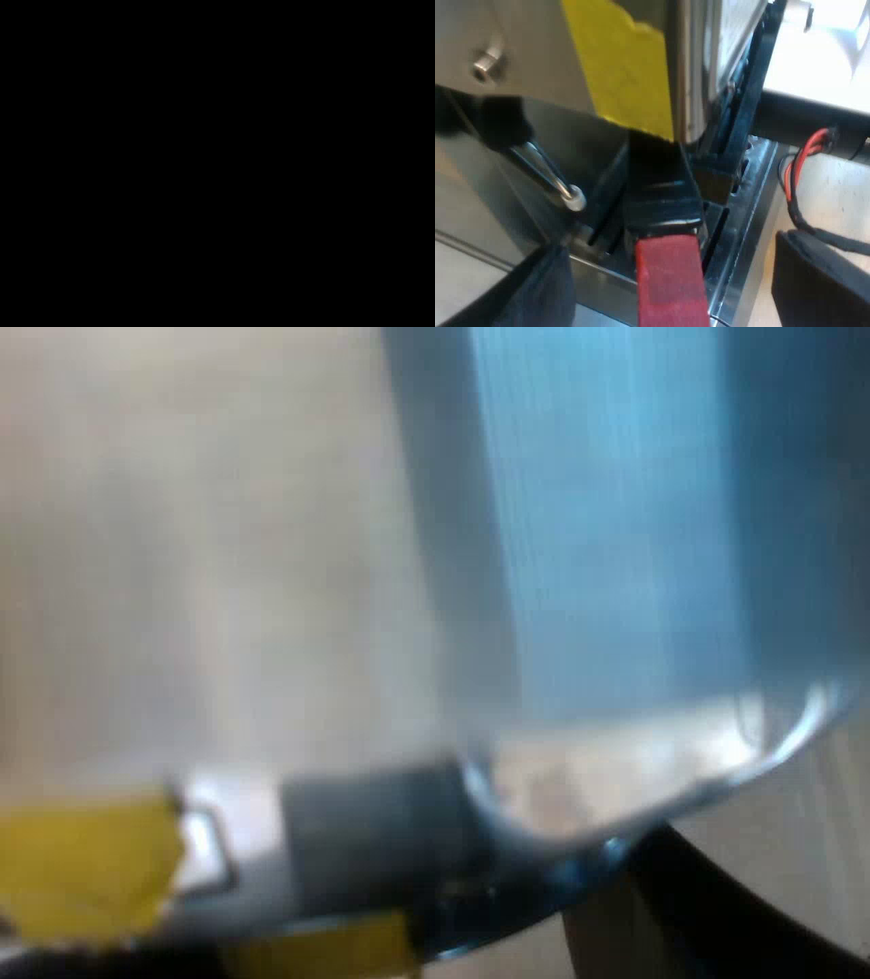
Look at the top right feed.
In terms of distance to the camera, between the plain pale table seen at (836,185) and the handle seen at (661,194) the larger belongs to the plain pale table.
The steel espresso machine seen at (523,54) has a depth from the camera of 0.11 metres.
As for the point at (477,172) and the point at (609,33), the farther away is the point at (477,172).
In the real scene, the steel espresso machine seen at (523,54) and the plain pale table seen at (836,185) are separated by 0.33 metres, point to point.
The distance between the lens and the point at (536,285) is 0.09 metres.
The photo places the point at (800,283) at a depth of 0.10 metres.
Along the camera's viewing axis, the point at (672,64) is 0.09 metres out.
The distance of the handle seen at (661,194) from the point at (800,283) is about 0.05 metres.
